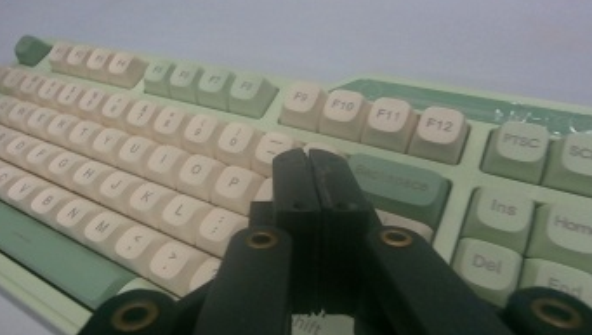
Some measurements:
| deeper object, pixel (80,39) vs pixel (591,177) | pixel (80,39) |
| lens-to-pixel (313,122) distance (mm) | 159 |
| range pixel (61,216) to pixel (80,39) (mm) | 227 |
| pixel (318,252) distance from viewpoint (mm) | 80 |
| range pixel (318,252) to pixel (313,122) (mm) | 87 |
